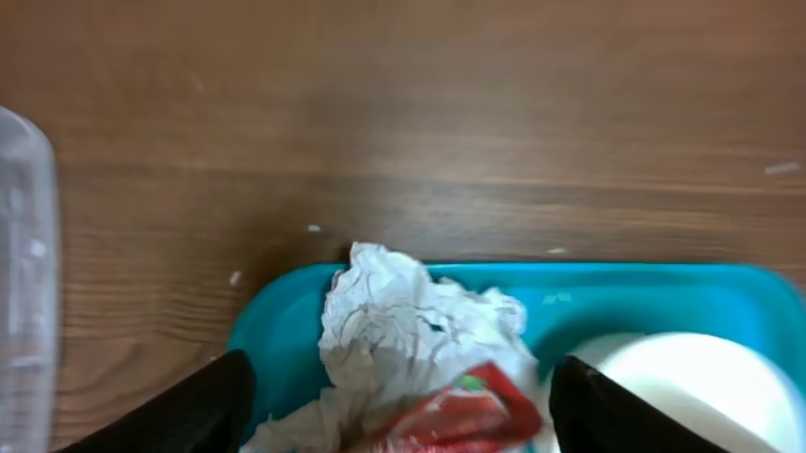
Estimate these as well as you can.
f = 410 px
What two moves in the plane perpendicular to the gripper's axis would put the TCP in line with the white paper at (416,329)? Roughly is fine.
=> 1 cm right / 6 cm down.
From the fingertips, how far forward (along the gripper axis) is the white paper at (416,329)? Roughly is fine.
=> 9 cm.
